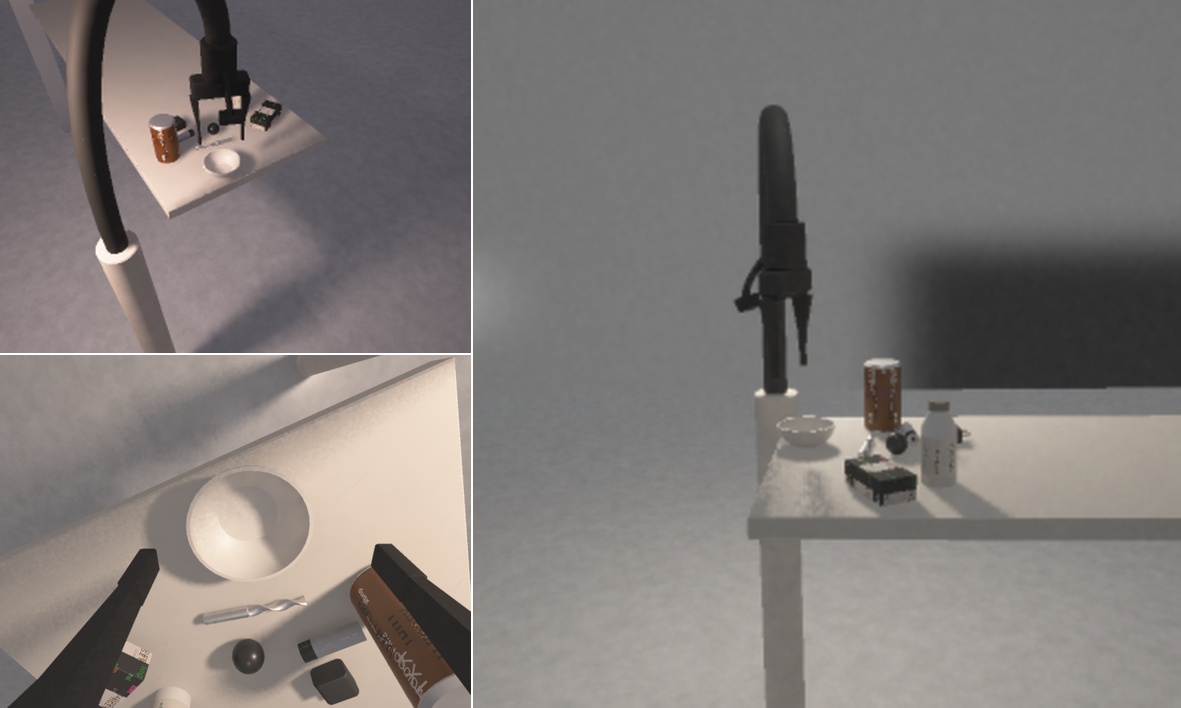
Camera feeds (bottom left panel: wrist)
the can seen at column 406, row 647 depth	192 mm
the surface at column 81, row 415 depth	1012 mm
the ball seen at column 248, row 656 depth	279 mm
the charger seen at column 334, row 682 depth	304 mm
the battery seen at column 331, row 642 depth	288 mm
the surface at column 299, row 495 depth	202 mm
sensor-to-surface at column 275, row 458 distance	221 mm
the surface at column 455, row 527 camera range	250 mm
